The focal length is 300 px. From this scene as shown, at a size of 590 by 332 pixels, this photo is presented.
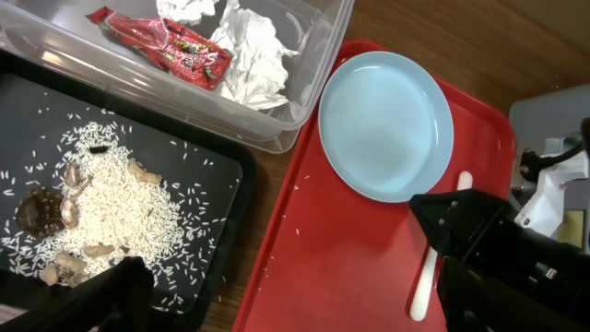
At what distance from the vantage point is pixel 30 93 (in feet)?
0.915

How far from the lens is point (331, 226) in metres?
0.346

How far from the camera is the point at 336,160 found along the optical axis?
1.155 ft

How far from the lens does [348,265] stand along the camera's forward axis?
34.6 cm

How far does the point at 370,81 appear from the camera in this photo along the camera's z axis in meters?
0.379

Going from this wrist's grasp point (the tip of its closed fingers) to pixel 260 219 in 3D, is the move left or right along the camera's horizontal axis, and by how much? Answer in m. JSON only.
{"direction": "left", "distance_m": 0.037}

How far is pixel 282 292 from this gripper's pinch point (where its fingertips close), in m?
0.248

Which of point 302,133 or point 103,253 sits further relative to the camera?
point 302,133

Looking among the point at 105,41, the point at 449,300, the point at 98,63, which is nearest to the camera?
the point at 449,300

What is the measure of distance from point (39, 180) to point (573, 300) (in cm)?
43.6

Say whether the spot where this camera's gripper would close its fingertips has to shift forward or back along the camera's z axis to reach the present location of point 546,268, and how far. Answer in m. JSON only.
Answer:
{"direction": "forward", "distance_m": 0.119}

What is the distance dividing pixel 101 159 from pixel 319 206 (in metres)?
0.229

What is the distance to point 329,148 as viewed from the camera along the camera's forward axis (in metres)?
0.350

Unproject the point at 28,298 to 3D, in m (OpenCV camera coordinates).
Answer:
(-0.230, 0.113, 0.255)

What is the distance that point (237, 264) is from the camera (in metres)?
0.314

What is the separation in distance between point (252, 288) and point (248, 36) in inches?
10.56

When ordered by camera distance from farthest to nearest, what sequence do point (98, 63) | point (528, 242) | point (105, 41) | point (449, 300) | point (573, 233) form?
1. point (573, 233)
2. point (105, 41)
3. point (98, 63)
4. point (528, 242)
5. point (449, 300)

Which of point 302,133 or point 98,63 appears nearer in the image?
point 98,63

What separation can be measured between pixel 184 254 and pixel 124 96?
16.8cm

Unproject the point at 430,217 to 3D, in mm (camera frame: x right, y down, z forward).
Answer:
(133, 50, 293)

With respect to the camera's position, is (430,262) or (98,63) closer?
(98,63)

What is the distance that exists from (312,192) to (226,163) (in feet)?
0.332

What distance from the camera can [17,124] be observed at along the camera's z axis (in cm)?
27.4

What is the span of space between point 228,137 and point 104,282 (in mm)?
256

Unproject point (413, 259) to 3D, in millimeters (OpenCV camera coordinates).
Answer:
(146, 115, 370)

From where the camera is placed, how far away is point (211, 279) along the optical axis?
0.295 metres

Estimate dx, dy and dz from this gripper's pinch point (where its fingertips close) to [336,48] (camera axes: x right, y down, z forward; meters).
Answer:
(0.037, -0.137, 0.165)
